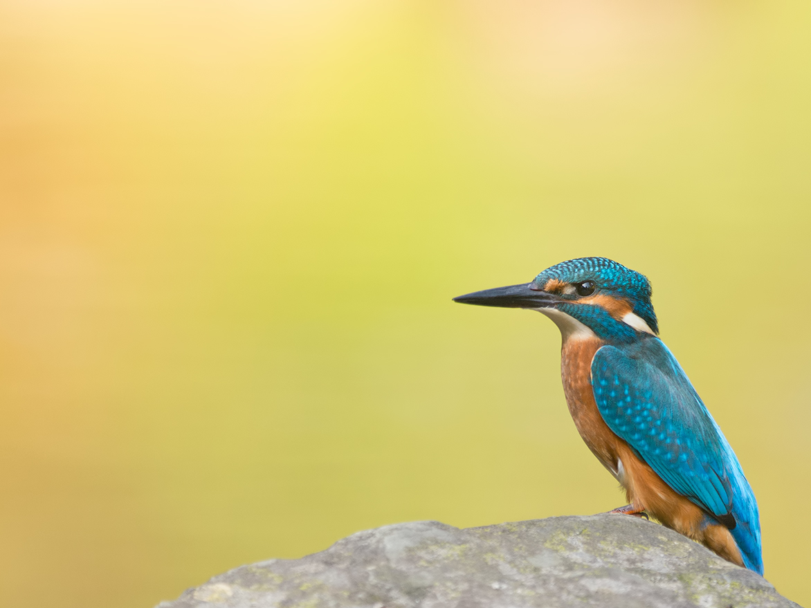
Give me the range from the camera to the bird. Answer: About 38.3 cm
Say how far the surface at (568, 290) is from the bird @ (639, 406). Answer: About 4.8 cm
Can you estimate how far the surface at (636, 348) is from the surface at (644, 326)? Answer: About 1.1 cm
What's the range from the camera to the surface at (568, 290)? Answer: About 39.7 cm
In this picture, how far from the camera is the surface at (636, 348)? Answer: About 40.0 cm
